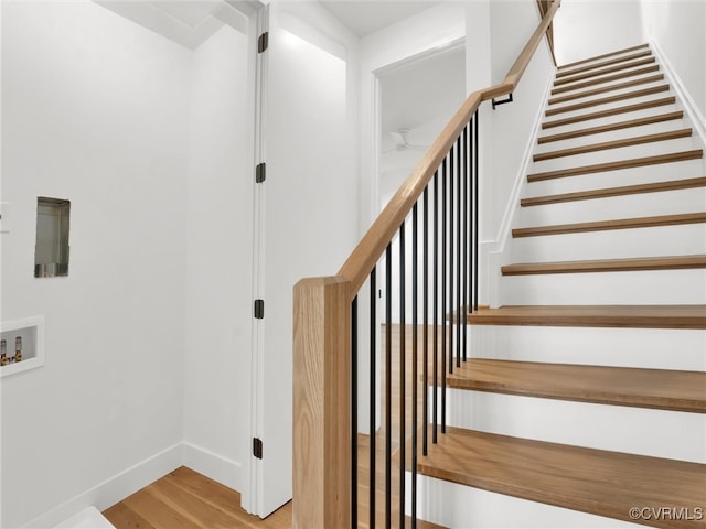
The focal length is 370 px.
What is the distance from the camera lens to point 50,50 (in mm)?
1777

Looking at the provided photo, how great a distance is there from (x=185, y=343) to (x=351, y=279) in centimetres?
204

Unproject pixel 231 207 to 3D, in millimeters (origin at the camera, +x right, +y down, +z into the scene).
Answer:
(-715, -333, 2195)

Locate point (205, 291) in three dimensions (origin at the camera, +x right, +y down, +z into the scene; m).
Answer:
(-0.91, 0.17, 2.32)

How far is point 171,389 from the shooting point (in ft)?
7.59

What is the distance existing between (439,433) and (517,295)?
0.83m

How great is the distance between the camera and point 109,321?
6.63 ft

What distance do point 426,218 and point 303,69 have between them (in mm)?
1447

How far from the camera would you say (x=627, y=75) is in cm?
331

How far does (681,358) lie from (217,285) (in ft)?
7.13

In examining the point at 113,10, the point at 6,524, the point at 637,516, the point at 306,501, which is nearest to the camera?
the point at 306,501

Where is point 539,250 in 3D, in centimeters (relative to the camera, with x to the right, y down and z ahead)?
(100, -7, 200)

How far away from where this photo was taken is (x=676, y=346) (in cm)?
128

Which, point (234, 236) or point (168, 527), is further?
point (234, 236)

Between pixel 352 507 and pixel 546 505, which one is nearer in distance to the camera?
pixel 352 507

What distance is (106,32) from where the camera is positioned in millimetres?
2010

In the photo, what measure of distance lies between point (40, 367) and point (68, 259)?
515mm

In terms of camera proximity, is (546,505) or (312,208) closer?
(546,505)

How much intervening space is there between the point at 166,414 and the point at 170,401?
77mm

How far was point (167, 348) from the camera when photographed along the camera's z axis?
230 cm

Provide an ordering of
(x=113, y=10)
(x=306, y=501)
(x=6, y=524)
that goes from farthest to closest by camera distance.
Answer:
(x=113, y=10)
(x=6, y=524)
(x=306, y=501)

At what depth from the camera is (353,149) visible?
8.57 feet

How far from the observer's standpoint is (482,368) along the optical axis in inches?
55.6
